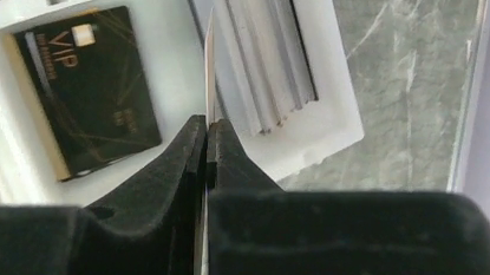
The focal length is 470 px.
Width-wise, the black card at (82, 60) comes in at 0.062 meters.
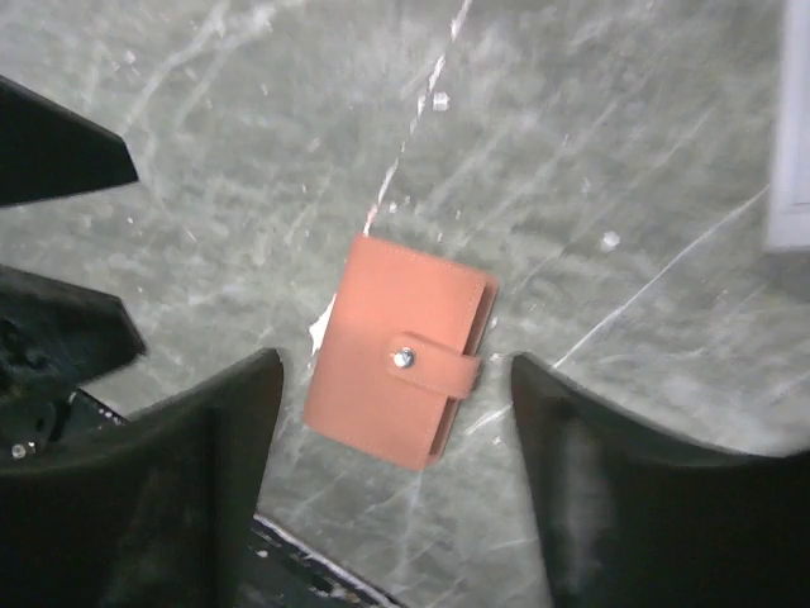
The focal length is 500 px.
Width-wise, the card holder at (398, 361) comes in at 0.081 meters.
